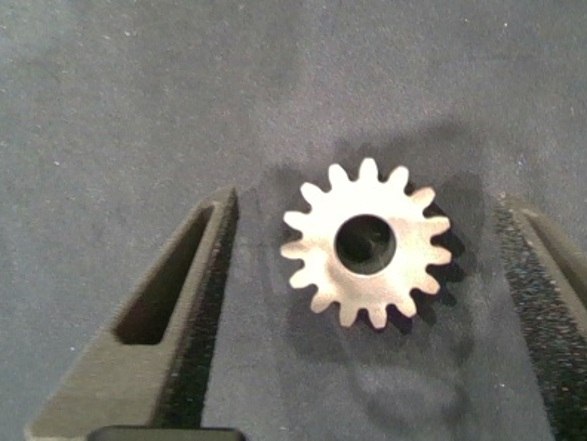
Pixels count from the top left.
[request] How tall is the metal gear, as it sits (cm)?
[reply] About 2.7 cm
